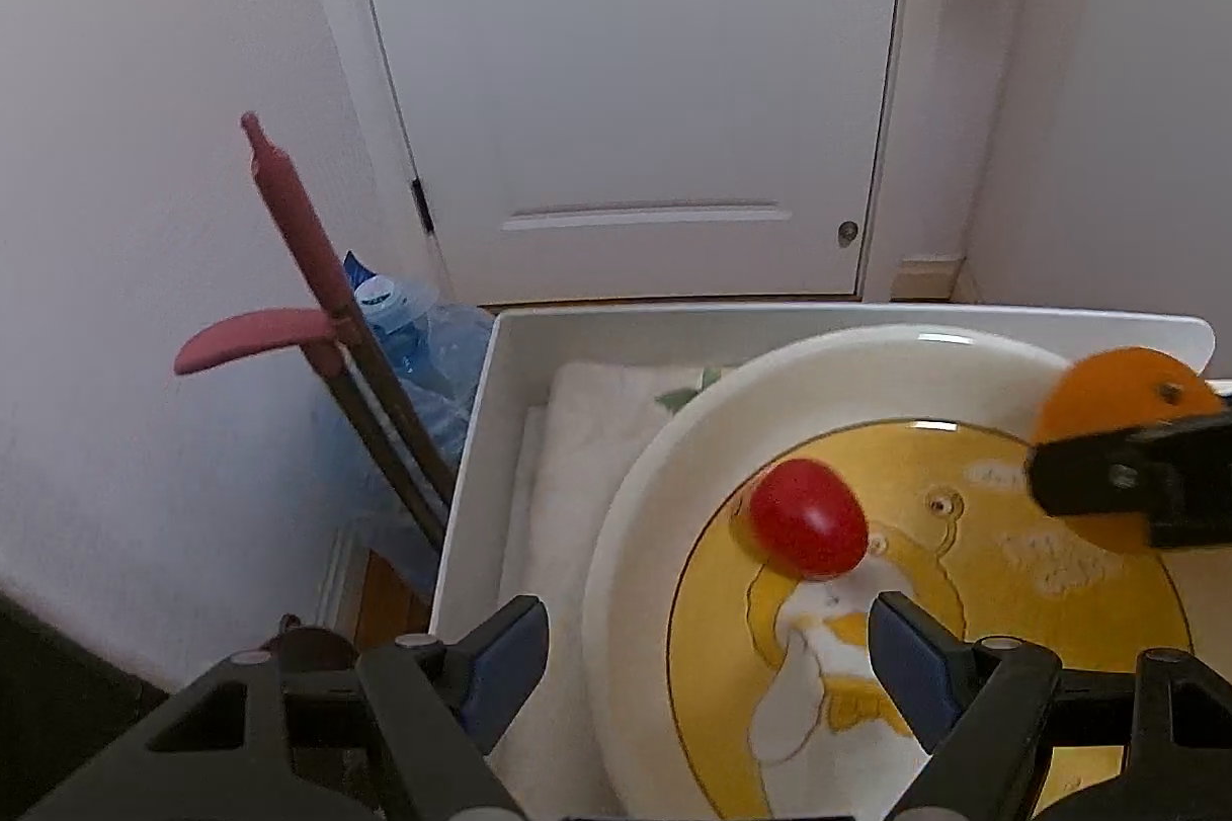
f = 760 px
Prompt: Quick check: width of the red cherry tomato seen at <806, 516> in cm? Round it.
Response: around 3 centimeters

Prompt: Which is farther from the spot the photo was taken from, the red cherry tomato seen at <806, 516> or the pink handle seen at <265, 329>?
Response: the pink handle

